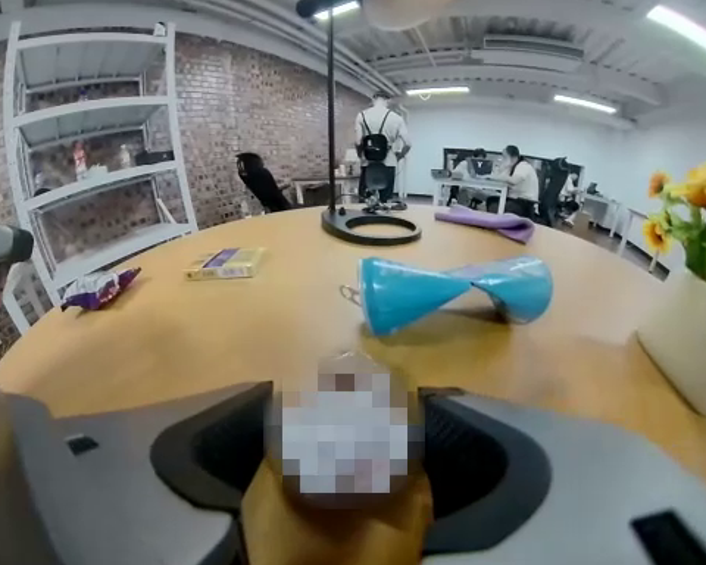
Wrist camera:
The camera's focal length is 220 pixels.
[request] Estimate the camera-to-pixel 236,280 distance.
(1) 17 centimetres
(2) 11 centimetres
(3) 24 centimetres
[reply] (3) 24 centimetres
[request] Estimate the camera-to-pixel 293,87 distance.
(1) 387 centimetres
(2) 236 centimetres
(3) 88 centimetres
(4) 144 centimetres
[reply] (2) 236 centimetres
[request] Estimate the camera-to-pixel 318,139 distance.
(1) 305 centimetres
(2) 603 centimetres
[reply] (1) 305 centimetres
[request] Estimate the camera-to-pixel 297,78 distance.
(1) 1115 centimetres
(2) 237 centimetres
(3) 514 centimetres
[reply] (2) 237 centimetres
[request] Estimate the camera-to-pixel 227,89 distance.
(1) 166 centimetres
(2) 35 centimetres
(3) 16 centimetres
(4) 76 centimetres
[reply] (1) 166 centimetres
